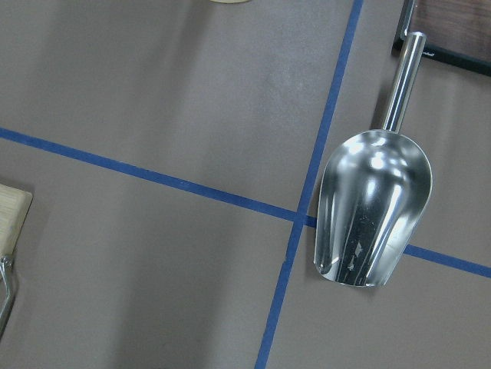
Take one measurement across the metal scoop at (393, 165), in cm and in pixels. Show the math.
Real size ≈ 8.4 cm
Endpoints: (345, 141), (431, 184)
Size in pixels = √((431 - 345)² + (184 - 141)²) = 96 px
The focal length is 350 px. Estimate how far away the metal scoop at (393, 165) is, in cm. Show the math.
Distance = focal length × real size / size in pixels = 350 × 8.4 / 96 = 30.6 cm
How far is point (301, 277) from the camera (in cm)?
34.4
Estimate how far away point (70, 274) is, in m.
0.34
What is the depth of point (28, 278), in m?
0.34
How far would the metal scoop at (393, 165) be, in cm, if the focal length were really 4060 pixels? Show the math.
Distance = focal length × real size / size in pixels = 4060 × 8.4 / 96 = 355.2 cm
